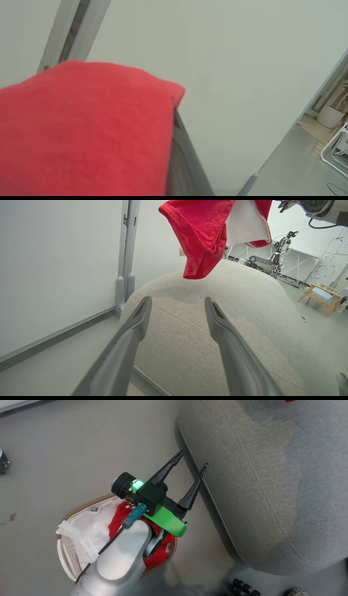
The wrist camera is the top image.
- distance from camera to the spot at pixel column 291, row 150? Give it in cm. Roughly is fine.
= 267
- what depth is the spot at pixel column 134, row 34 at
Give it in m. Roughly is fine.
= 0.51
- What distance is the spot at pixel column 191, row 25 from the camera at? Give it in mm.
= 577
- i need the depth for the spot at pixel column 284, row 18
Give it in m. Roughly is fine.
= 0.73
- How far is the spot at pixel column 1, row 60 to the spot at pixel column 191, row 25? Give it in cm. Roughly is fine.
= 42
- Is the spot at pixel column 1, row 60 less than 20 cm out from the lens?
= no
